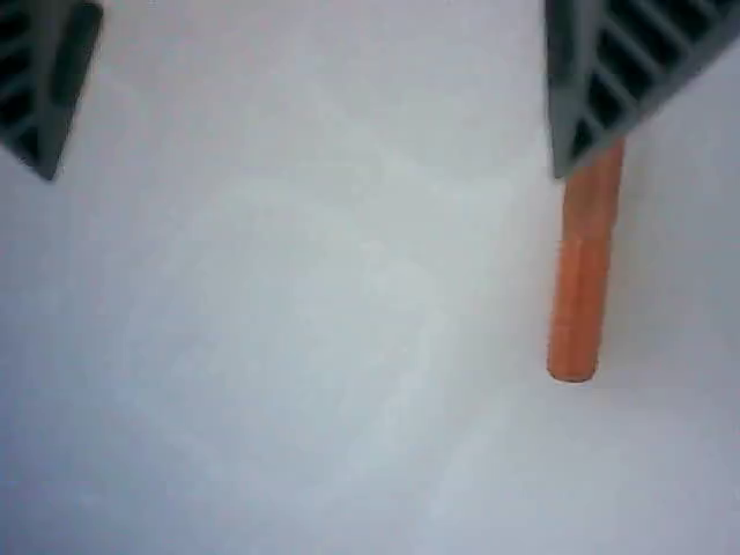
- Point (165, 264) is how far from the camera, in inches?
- About 7.5 inches.
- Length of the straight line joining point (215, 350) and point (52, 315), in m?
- About 0.055 meters apart.
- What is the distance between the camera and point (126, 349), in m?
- Point (126, 349) sits about 0.183 meters away.
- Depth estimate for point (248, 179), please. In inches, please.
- That's 7.8 inches.
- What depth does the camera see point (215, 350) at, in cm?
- Approximately 19.0 centimeters.
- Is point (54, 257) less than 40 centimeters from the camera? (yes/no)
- yes
